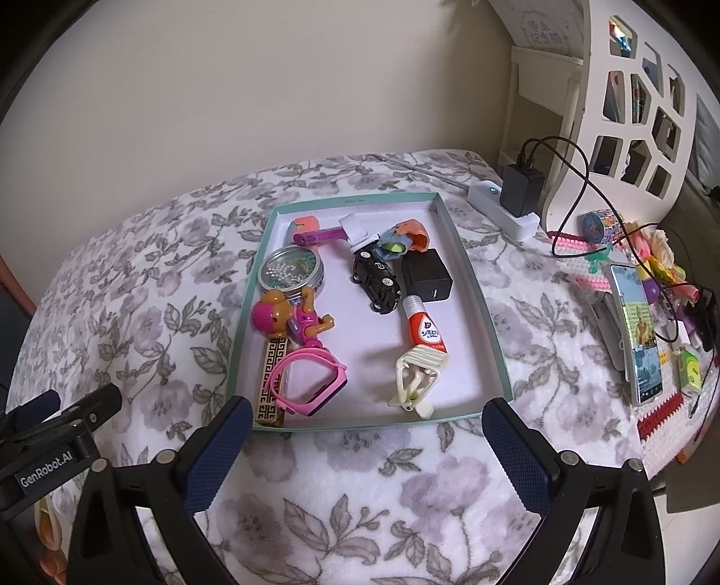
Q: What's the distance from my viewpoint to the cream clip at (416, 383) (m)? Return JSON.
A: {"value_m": 0.195}
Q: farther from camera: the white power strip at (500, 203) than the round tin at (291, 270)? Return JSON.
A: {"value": true}
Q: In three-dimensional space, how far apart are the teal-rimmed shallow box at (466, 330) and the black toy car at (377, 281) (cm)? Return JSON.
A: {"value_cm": 9.9}
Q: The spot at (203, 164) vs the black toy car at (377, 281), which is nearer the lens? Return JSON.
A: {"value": "black toy car at (377, 281)"}
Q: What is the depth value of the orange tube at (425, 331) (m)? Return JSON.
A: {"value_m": 0.235}
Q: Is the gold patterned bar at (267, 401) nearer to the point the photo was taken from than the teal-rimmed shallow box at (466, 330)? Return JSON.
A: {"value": true}
